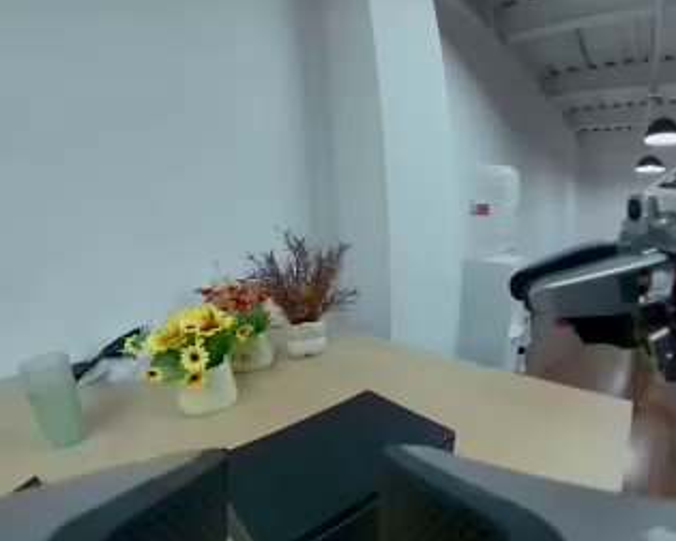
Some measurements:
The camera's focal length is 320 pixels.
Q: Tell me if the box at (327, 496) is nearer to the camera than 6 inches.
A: nope
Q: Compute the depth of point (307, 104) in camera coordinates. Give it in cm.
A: Maybe 122.7 centimeters.
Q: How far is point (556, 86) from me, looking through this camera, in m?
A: It's roughly 3.635 meters from the lens.
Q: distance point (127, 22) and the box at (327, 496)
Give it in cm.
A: About 123.4 centimeters.
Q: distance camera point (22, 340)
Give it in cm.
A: Roughly 59.7 centimeters from the viewpoint.
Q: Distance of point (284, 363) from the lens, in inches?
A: Roughly 27.2 inches.
